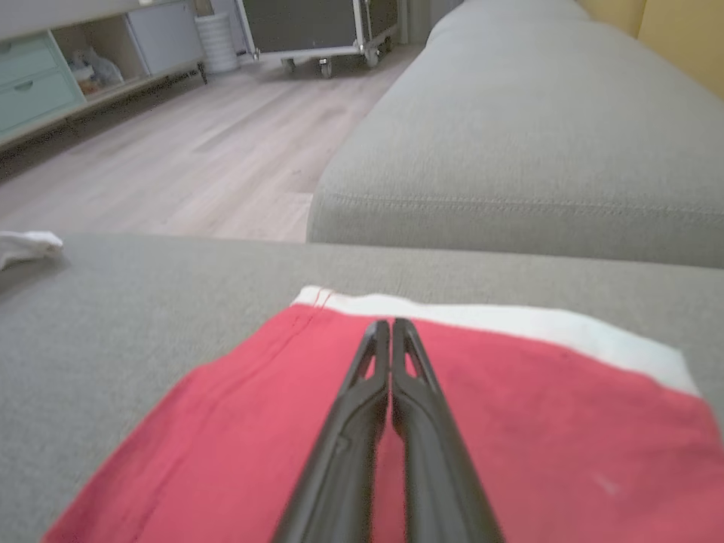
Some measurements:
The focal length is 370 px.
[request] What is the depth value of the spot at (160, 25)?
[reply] about 222 centimeters
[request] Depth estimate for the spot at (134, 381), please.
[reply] about 18 centimeters
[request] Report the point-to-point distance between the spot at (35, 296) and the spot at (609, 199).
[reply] about 47 centimeters
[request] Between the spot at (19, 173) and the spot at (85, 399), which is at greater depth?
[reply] the spot at (19, 173)
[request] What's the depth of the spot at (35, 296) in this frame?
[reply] about 26 centimeters
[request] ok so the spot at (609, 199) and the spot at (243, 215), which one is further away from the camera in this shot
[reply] the spot at (243, 215)
